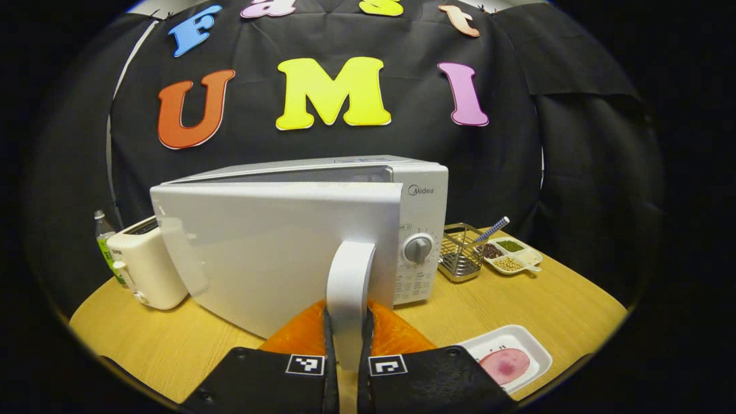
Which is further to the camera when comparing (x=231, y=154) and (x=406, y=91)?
(x=406, y=91)

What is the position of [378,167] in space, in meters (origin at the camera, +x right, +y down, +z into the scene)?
(0.012, -0.054, 0.251)

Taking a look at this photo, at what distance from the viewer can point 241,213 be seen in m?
0.135

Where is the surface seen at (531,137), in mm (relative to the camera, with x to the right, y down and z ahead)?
(695, -326, 674)

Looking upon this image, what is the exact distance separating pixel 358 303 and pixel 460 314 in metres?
0.266

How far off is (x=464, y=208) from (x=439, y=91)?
45.5 cm

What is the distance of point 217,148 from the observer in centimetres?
49.0

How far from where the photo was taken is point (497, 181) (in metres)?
0.685

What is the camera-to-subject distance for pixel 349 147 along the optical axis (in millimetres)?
592

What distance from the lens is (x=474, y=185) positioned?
2.222ft

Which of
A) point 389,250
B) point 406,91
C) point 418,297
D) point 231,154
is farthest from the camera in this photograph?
point 406,91

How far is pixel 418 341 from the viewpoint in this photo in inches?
3.30

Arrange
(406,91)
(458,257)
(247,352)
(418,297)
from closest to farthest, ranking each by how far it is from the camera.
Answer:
1. (247,352)
2. (418,297)
3. (458,257)
4. (406,91)

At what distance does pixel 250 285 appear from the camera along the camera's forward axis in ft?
0.524

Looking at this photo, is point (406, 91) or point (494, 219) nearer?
point (406, 91)

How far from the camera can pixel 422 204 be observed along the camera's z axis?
25.1 centimetres

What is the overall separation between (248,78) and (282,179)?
53.9cm

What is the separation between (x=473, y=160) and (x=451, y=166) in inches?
3.74

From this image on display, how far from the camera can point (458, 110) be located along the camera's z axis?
62.2cm

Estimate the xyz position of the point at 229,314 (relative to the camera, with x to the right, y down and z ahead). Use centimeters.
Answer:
(-17.7, 16.1, 20.5)

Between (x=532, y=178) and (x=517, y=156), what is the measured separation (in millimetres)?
148

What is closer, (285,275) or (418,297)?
(285,275)

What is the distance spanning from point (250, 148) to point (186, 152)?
0.219 meters
